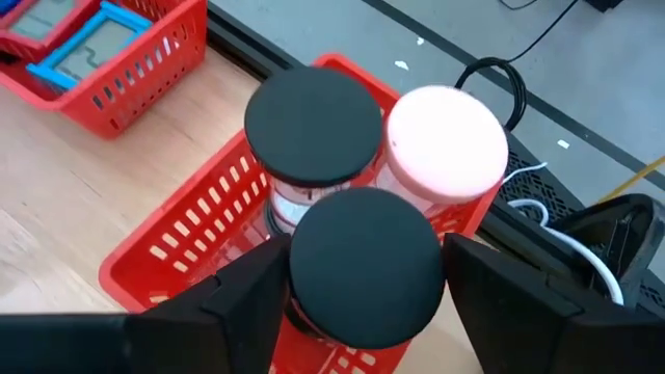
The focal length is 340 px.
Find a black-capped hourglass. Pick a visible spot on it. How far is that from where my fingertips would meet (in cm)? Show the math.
Where the fingertips would meet: pixel (367, 246), depth: about 10.9 cm
Black-capped hourglass: pixel (364, 264), depth: about 9.0 cm
Ahead = object depth - fingertip depth = 9.0 - 10.9 = -1.9 cm
Right of the fingertips: about -0.3 cm
Down from the fingertips: about 0.1 cm
Total distance = sqrt(ahead^2 + right^2 + down^2) = sqrt((-1.9)^2 + (-0.3)^2 + 0.1^2) = 1.9 cm
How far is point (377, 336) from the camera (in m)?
0.08
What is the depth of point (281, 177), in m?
0.11
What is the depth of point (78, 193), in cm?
19.5
